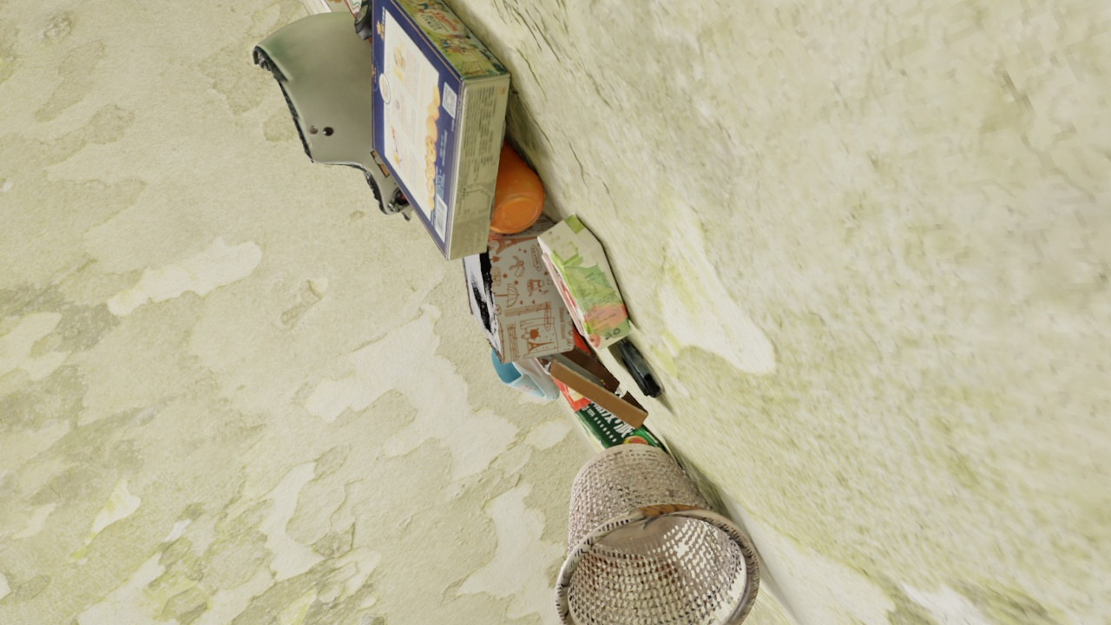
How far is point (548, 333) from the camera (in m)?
0.80
